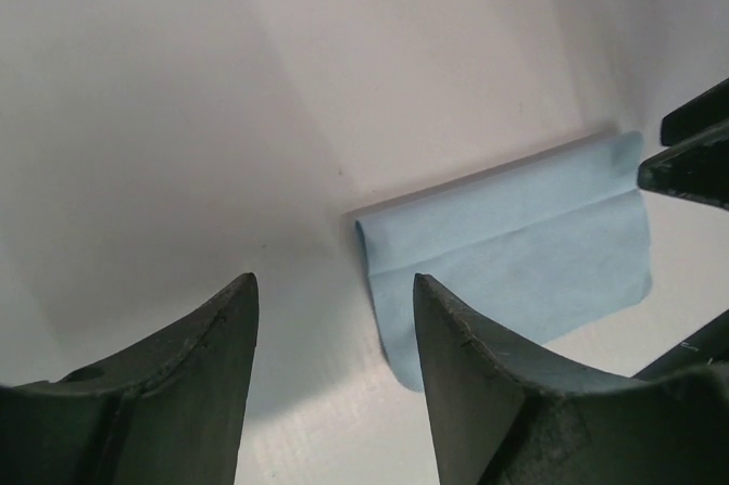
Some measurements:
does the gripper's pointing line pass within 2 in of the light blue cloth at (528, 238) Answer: No.
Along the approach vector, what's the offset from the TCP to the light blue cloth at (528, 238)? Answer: 3.8 cm.
